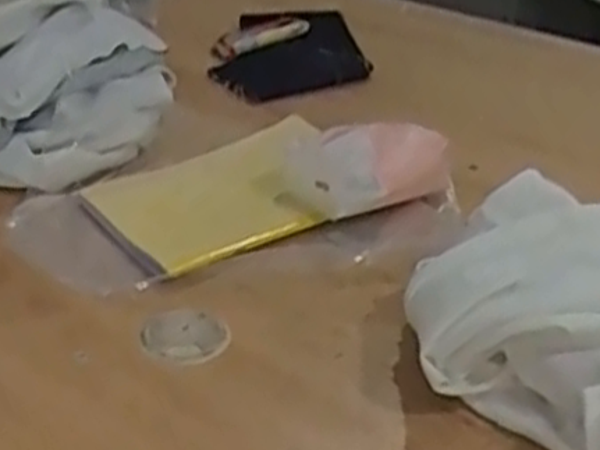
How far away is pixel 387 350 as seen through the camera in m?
0.68

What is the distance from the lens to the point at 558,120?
97.9 centimetres

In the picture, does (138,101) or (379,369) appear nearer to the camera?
(379,369)

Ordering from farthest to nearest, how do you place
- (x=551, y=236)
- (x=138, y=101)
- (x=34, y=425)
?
(x=138, y=101)
(x=551, y=236)
(x=34, y=425)

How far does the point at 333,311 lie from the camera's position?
2.318ft

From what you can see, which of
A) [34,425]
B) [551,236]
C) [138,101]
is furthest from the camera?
[138,101]

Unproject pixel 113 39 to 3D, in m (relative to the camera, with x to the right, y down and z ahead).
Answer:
(-0.195, -0.195, 0.991)

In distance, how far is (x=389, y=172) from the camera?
2.606 feet

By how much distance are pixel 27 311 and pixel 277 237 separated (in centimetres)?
21.6

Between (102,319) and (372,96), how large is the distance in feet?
1.54

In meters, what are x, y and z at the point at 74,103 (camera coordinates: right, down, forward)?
(-0.215, -0.117, 0.896)

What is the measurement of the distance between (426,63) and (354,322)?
47.3 cm

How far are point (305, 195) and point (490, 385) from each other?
0.25 metres

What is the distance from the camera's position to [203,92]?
38.99 inches

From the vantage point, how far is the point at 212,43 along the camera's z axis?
1110mm

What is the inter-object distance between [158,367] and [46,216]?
0.20m

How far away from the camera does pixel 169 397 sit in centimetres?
63.2

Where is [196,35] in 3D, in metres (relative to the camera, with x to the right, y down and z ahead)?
(-0.122, -0.222, 1.123)

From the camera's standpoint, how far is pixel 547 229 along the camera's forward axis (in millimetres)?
670

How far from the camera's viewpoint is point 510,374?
0.63m

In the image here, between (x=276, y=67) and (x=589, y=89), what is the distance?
0.32 m

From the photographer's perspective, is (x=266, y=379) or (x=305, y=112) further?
(x=305, y=112)
